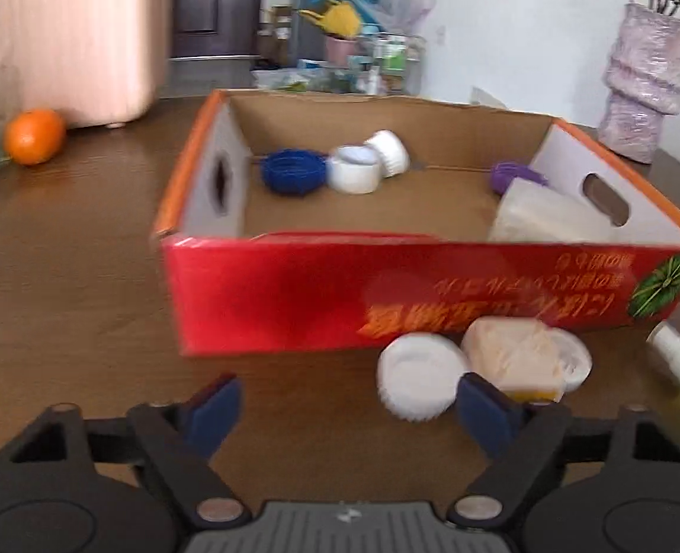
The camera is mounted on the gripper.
Q1. Estimate depth: the spot at pixel (301, 41). Round it. Don't use digits.
A1. two hundred seventy-two centimetres

Q2. please estimate depth for the spot at pixel (378, 430)
Round it. Don't use digits.
A2. nineteen centimetres

Q3. Distance of the spot at pixel (326, 405) from the lens? Round it. Don't use digits.
A3. nineteen centimetres

